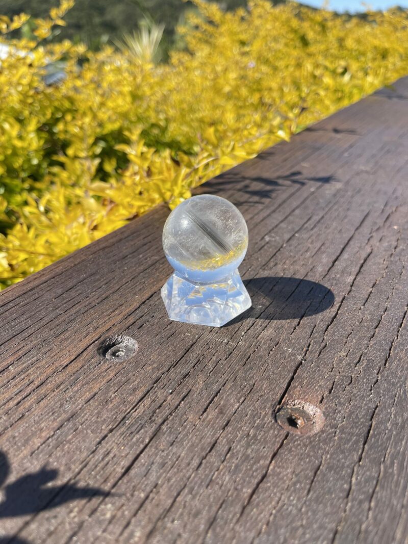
1. Is it the rusty screw hole at <300, 417> or pixel <346, 295> that's farther from the camera?
pixel <346, 295>
2. In this picture, how far from the camera is the faceted clear stand at <205, 300>?
~8.2 in
3. how far is it the crystal sphere stand at <205, 261> to the faceted clear stand at <205, 300>
~0.6 in
4. Tell me the distance from the viewpoint to the crystal sphere stand at <205, 261>.
~7.7 in
5. Ranking pixel <207, 444> and pixel <360, 342> by distance from the camera, which comes out farther?
pixel <360, 342>
